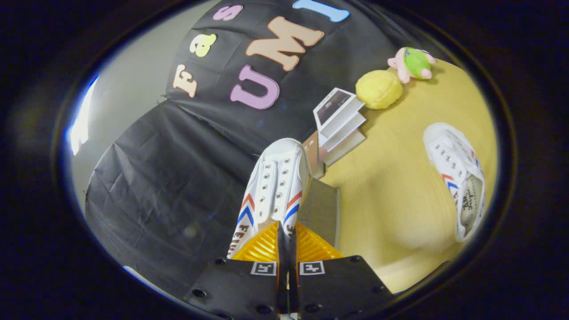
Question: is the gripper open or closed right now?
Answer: looks closed on a shoe

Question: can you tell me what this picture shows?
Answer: a gripper's view of a pair of white sneakers, a yellow ball-like thing, a pink and green toy and a small rack, with colourful letters on black cloth.

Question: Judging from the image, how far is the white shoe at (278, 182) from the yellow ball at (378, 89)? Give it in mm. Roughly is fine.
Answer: roughly 413 millimeters

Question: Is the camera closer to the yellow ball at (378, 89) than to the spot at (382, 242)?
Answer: nope

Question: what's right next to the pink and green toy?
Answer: a round yellow thing that looks like a ball is next to it.

